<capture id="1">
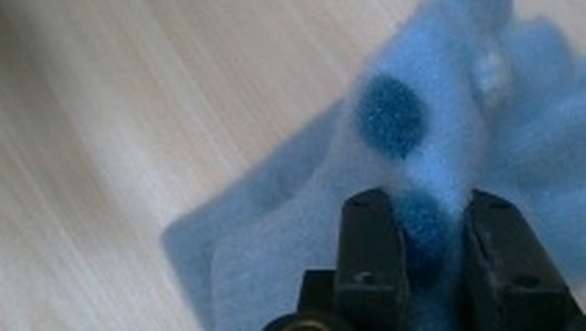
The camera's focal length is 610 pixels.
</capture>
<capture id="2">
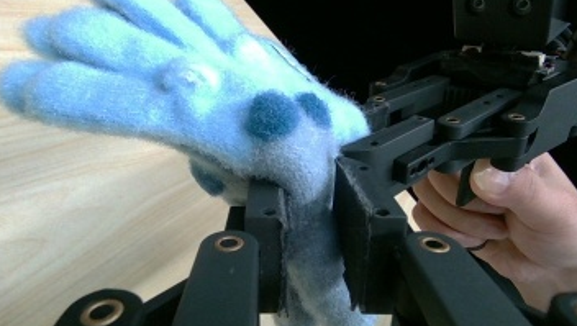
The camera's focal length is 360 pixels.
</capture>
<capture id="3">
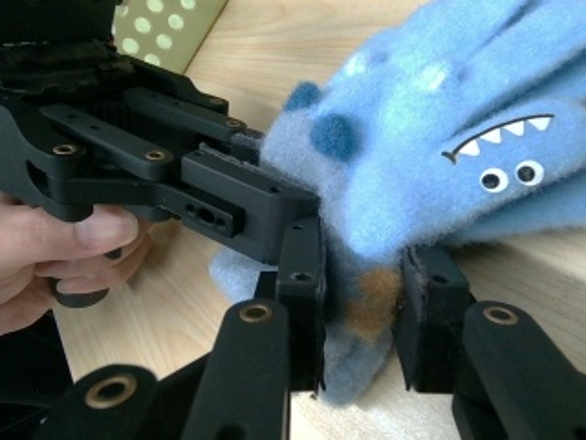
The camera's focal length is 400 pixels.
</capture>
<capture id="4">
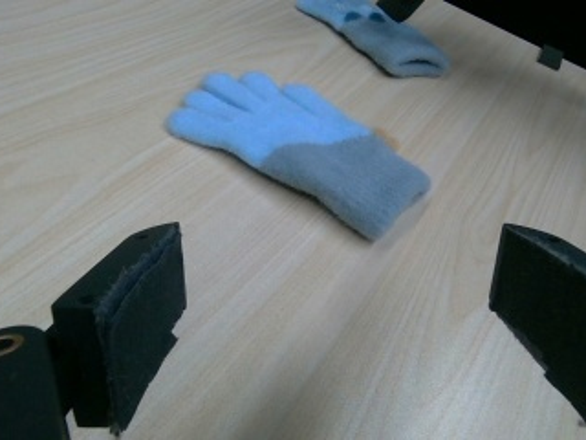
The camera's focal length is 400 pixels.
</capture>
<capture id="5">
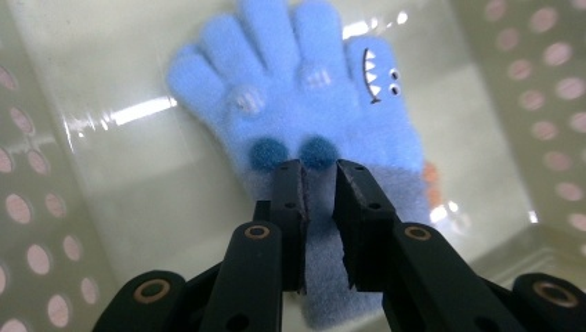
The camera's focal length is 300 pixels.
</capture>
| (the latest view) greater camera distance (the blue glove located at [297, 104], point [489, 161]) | point [489, 161] |
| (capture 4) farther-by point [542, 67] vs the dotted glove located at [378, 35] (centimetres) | 6.4 |
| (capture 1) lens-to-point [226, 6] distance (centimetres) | 20.6 |
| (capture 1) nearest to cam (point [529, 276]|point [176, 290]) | point [529, 276] |
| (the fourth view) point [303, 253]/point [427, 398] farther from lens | point [303, 253] |
